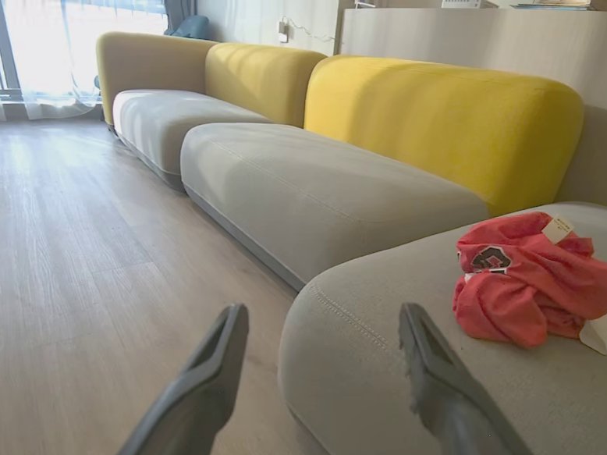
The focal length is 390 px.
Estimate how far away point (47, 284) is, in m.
1.073
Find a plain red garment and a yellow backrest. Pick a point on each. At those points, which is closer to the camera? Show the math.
Plain red garment: at (539, 289), depth ≈ 43.4 cm
Yellow backrest: at (483, 126), depth ≈ 115.7 cm
Depths: 43.4 < 115.7
Closer: plain red garment
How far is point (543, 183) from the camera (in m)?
1.162
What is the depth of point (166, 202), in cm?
170.7
